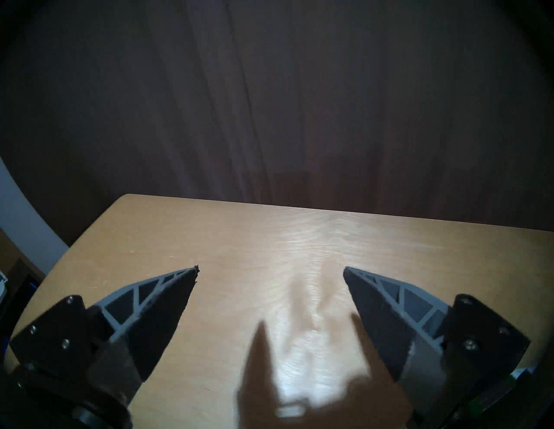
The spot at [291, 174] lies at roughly 919 mm from the camera.
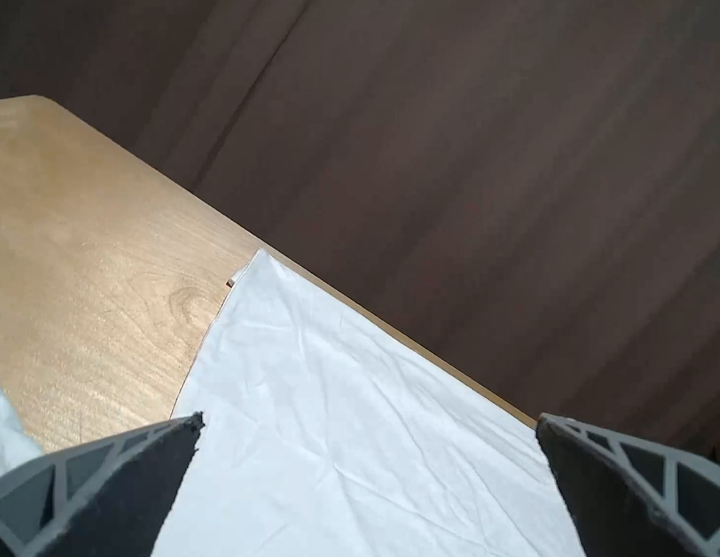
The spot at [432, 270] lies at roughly 1091 mm from the camera.
